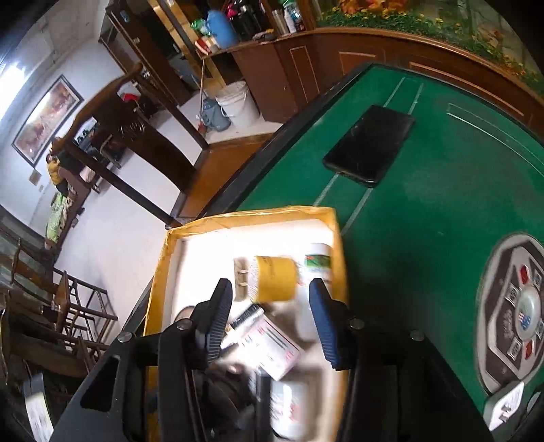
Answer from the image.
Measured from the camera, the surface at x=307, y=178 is 24.7 cm away.
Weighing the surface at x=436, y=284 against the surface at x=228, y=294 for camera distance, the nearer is the surface at x=228, y=294.
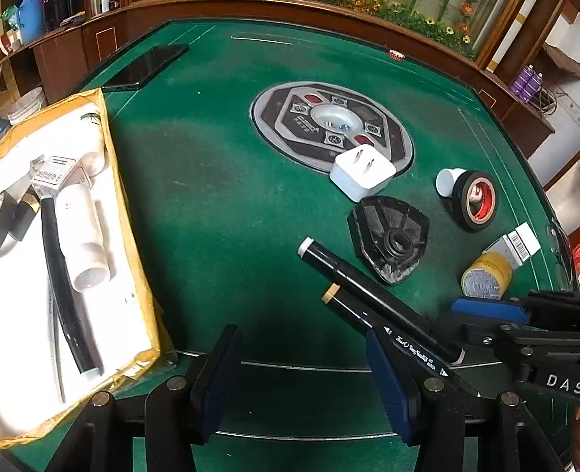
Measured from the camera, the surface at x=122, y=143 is 22.7 cm away.
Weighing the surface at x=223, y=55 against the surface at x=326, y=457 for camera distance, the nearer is the surface at x=326, y=457.
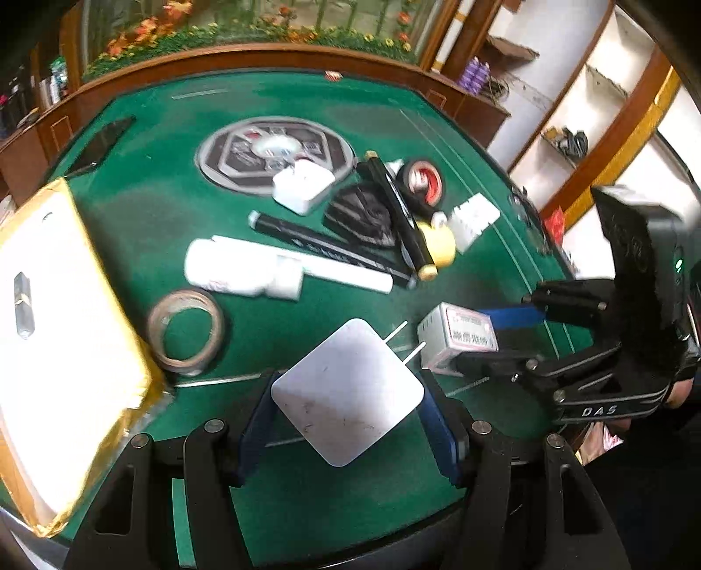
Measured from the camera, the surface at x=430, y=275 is 19.1 cm away.
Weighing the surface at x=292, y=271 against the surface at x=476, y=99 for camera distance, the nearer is the surface at x=292, y=271.
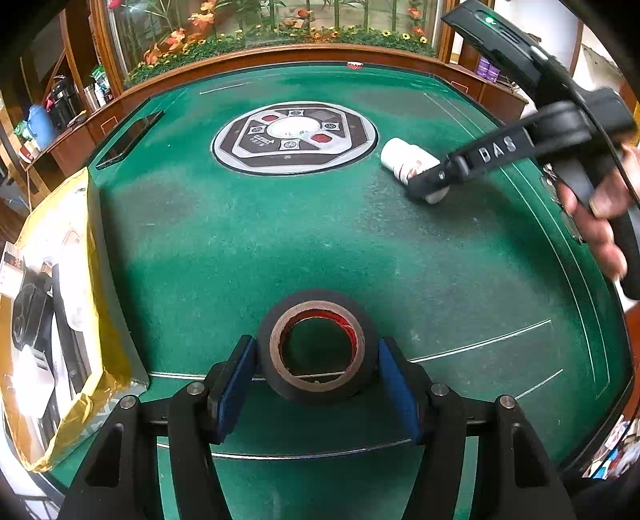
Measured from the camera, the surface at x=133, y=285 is 15.0 cm away.
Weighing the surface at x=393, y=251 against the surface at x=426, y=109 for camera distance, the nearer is the surface at x=393, y=251.
